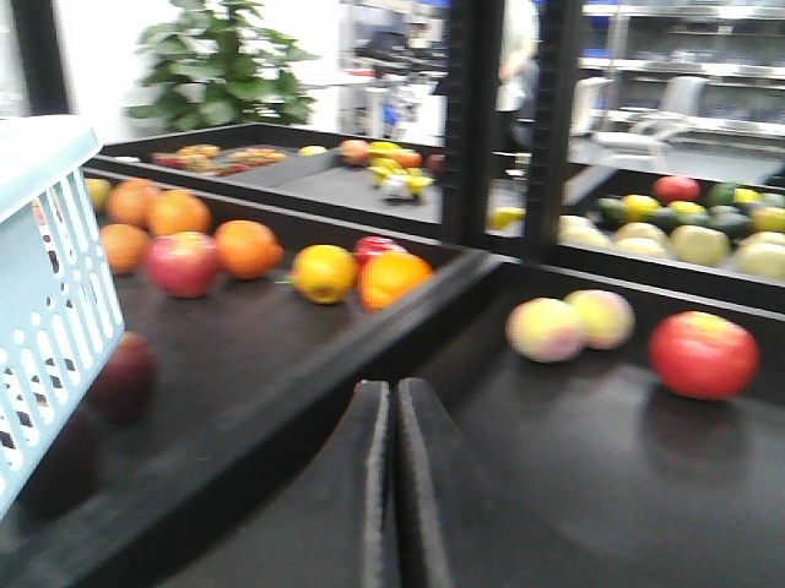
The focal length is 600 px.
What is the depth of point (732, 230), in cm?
116.4
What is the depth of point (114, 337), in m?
0.42
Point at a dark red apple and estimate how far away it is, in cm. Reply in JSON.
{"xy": [123, 373], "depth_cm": 55.5}
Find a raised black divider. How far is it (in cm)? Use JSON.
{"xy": [307, 393], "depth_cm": 52.5}
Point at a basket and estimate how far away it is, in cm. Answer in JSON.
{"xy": [54, 294], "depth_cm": 34.1}
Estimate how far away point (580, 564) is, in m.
0.06
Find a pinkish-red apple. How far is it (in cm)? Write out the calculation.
Position in the image: (182, 263)
Edge pixels: (182, 233), (182, 297)
Size in the image = 297 − 233 = 64 px
Physical size ≈ 9.0 cm
Depth = focal length × physical size / size in the image = 600 × 9.0 / 64 = 84.4 cm
